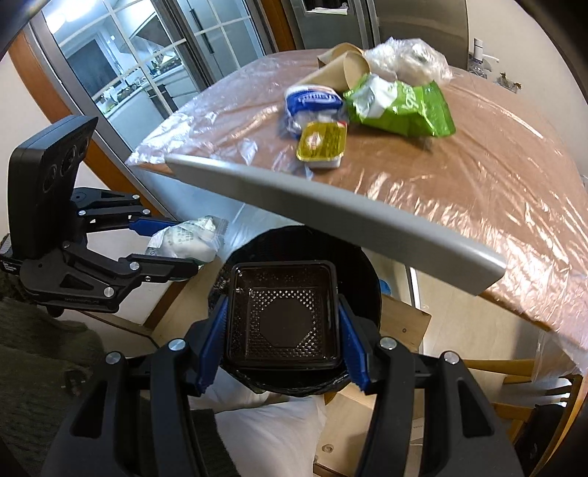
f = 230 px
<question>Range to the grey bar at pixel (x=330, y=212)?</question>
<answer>12.8 cm.</answer>
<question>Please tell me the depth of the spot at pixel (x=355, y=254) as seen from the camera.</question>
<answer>29.4 cm.</answer>
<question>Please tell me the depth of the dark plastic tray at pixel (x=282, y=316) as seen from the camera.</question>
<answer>10.8 cm.</answer>
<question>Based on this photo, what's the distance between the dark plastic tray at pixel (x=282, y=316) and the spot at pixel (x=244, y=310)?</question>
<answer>1.9 cm.</answer>
